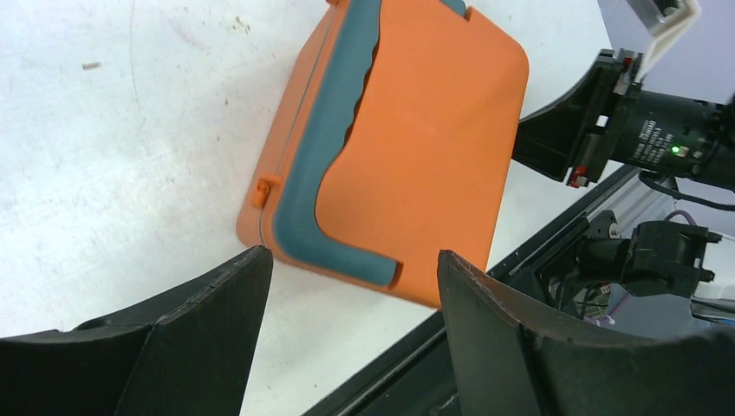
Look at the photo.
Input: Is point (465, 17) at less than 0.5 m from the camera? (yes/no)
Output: yes
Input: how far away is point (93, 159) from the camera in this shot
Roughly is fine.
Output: about 0.28 m
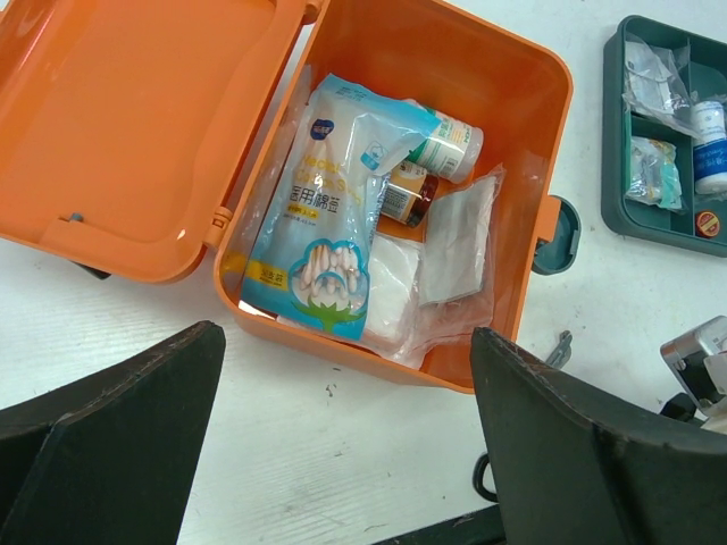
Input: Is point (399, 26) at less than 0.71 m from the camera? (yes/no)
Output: yes
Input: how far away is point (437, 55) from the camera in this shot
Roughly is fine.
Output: about 0.33 m
